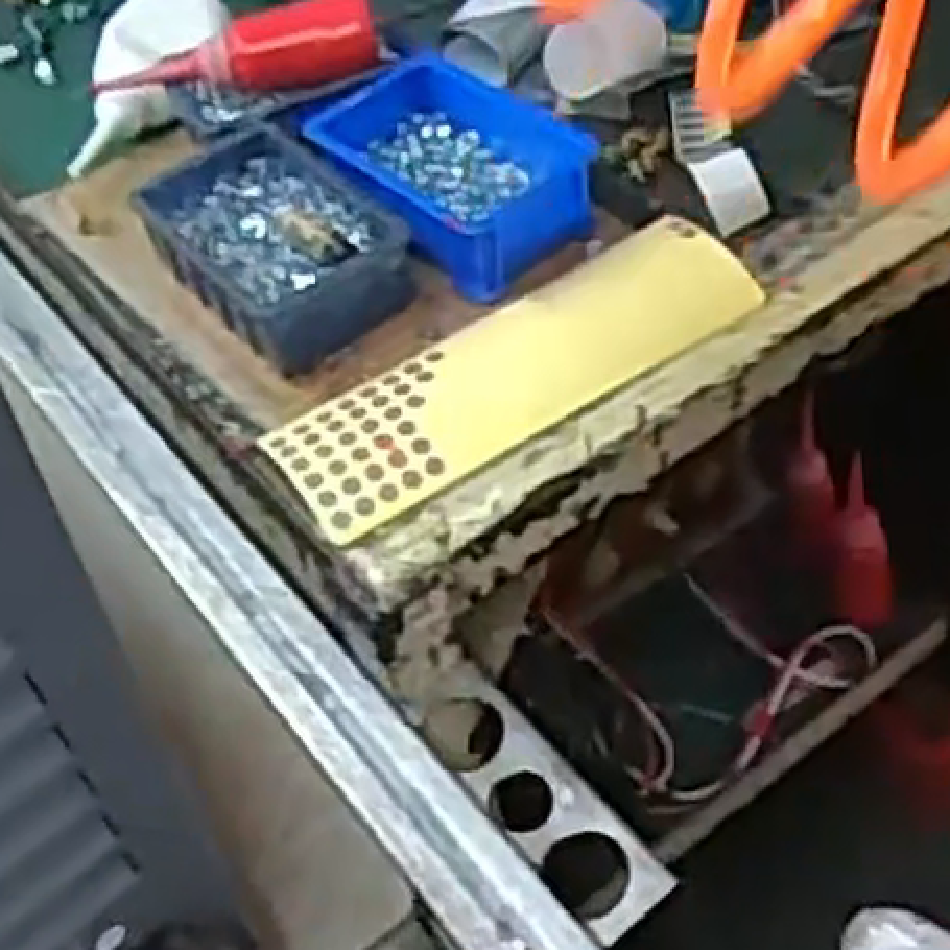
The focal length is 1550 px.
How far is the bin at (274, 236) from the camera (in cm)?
82.2
